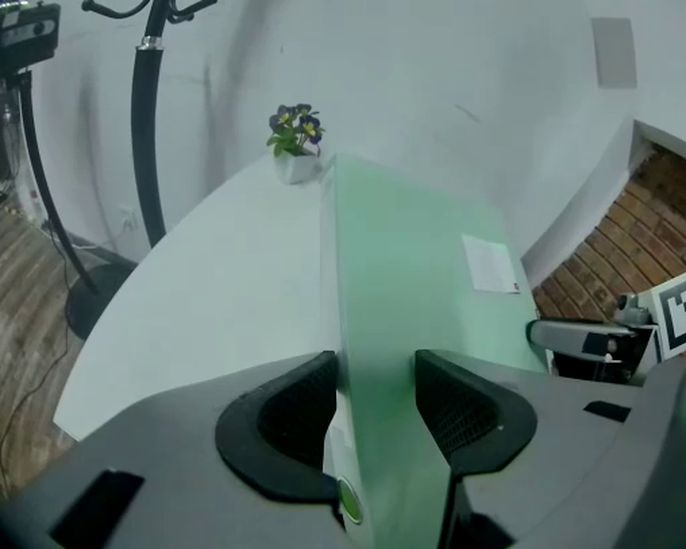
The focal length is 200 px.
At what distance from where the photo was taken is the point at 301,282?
0.884 feet

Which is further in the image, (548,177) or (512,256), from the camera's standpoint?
(548,177)

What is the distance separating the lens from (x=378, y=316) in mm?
123

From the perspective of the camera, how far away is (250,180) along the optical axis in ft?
1.194

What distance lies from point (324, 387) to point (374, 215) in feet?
0.376

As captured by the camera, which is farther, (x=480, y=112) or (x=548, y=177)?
(x=548, y=177)

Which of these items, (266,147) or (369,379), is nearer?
(369,379)

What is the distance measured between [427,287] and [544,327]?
0.134 meters

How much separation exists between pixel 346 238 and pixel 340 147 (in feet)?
1.436

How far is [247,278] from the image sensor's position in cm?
24.3

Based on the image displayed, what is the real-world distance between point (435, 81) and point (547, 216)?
50.7 cm

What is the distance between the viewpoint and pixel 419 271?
0.136 m

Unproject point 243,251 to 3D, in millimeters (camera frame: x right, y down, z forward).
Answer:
(-133, -29, 263)

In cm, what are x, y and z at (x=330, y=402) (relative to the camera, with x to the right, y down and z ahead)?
(-0.9, 7.3, 10.8)

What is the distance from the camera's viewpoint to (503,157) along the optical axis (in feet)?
1.382

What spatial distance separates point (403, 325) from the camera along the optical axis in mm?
124

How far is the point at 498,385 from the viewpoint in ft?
0.206
